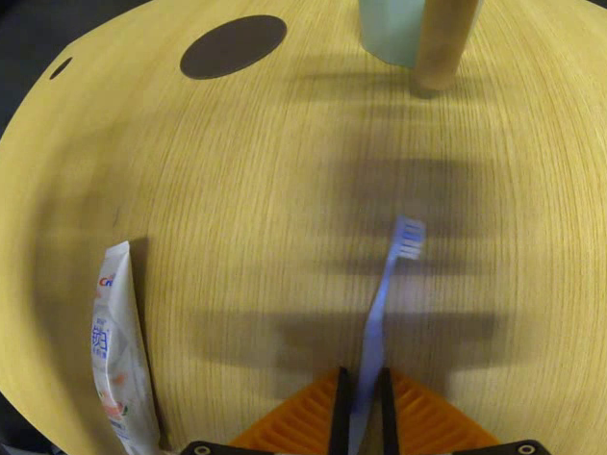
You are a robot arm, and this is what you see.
- Looking at this photo, what's the depth of the point at (473, 156)? Round it. Write numbers in words.
- six inches
- How far apart are the point at (306, 432) and the point at (492, 92) in real space, point to point? Round it. Write numbers in words.
- nine inches
- If you measured straight from the point at (333, 259) to the point at (136, 389) with a ruler, what would you get? Round it. Write numbers in words.
- six inches
- Tell me whether the point at (306, 432) is closer to the camera than the point at (492, 92). Answer yes or no.
- yes
- How far away does the point at (445, 142) sit from the point where this was shot? Round it. Write numbers in words.
- six inches
- At what distance from the camera does the point at (333, 259) appear? Round it. Write numbers in words.
- six inches
- What's the z-distance of the point at (468, 142) from the camera? Round it. Write numbers in words.
- six inches
- What's the range from the camera to the point at (136, 389)? Round it. Write numbers in words.
- five inches
